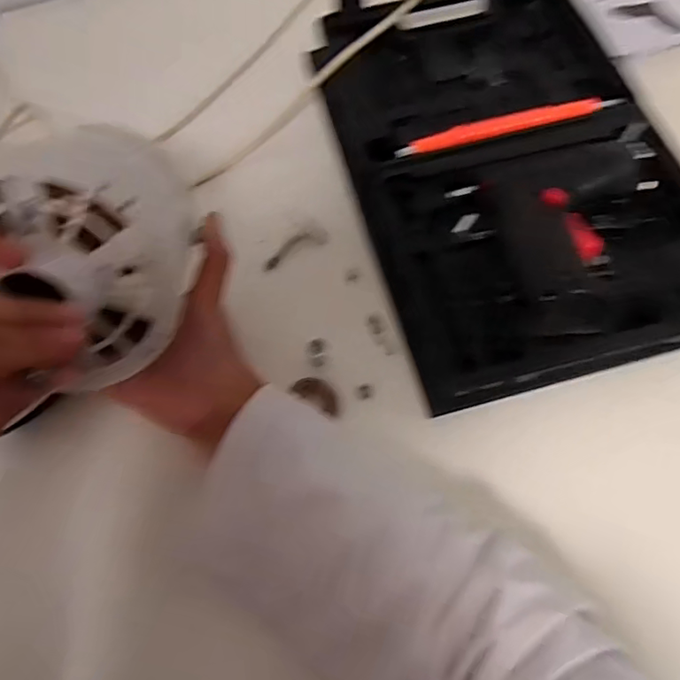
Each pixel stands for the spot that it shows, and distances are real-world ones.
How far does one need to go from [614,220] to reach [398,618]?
289 mm

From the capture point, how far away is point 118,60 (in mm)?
522

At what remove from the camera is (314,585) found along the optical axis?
28.2 cm

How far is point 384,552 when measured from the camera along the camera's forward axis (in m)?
0.266

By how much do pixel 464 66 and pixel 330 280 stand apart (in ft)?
0.712

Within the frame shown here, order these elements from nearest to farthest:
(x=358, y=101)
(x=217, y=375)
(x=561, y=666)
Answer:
1. (x=561, y=666)
2. (x=217, y=375)
3. (x=358, y=101)

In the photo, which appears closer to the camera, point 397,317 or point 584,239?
point 584,239

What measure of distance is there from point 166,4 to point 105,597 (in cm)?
53.2

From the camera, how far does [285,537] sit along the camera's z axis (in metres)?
0.290

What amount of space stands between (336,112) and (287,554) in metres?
0.330

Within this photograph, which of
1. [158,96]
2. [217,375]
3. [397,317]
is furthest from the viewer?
[158,96]

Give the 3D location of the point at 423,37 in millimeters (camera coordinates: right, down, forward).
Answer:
(67, -242, 436)

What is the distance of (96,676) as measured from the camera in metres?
0.297

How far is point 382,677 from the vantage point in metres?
0.262

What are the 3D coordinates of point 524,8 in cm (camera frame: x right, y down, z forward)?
(15.3, -27.5, 45.1)

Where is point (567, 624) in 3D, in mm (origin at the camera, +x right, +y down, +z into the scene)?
(100, 125, 240)

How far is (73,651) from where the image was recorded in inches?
11.78

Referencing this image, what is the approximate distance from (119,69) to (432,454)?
466 millimetres

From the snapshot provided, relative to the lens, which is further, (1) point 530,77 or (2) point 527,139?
(1) point 530,77

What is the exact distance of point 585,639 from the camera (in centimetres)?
23.6

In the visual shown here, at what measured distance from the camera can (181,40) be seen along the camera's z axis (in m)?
0.558

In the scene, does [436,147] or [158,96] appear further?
[158,96]
